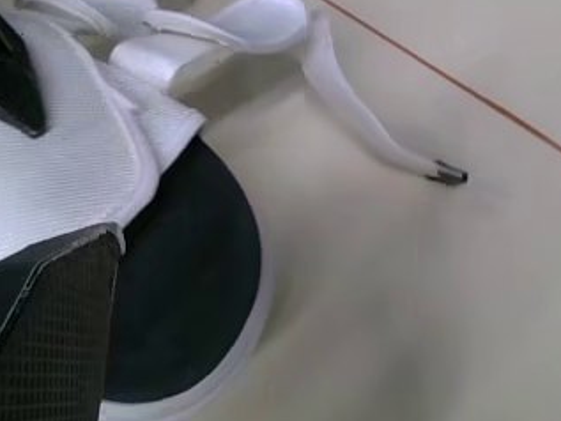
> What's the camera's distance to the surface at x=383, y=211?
0.283 meters
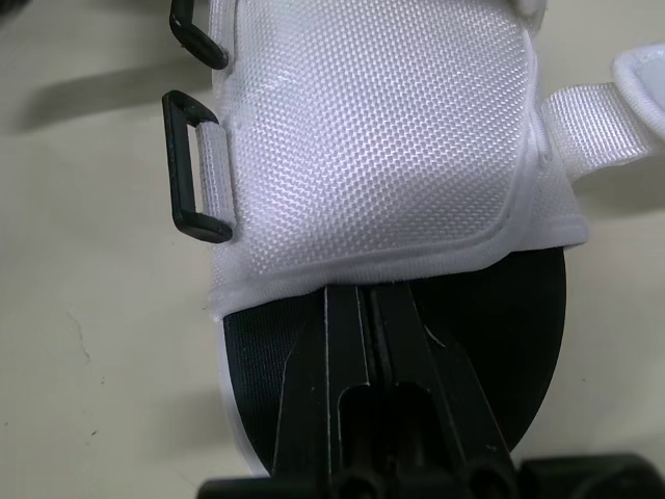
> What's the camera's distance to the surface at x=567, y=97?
0.114 meters
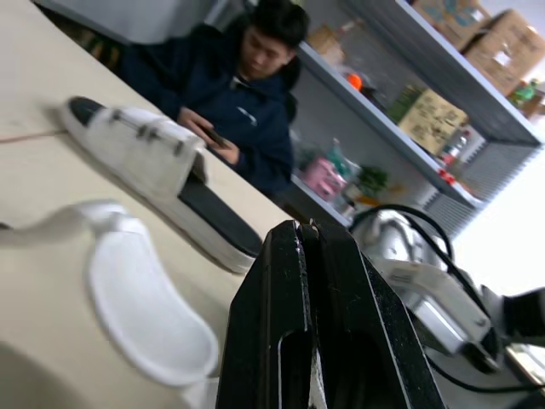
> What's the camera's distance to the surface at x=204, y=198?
0.368 meters
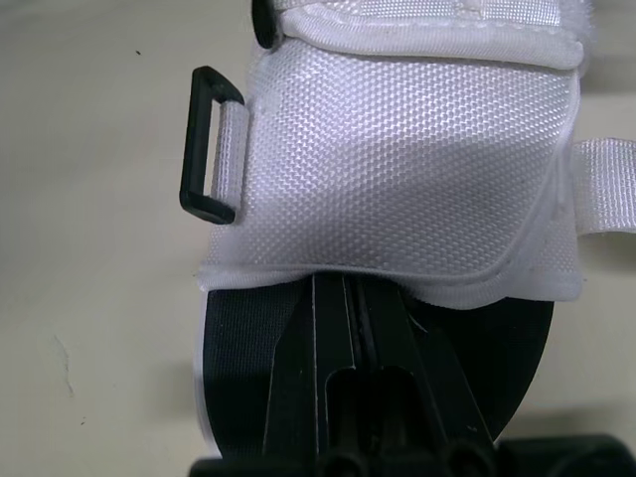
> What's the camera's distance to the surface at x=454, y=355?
0.064 meters
